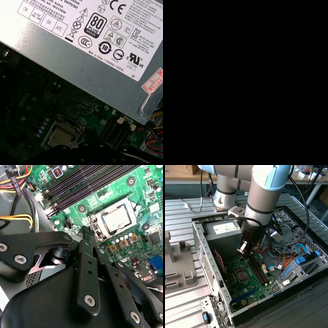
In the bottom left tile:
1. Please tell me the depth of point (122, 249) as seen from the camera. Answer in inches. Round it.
9 in.
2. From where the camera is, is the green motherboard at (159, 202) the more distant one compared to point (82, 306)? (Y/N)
Y.
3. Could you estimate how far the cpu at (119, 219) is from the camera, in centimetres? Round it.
20 cm.
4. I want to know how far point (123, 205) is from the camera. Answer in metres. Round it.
0.19 m.
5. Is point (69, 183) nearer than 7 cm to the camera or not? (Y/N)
N.
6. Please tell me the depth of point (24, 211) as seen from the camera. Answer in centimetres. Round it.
21 cm.
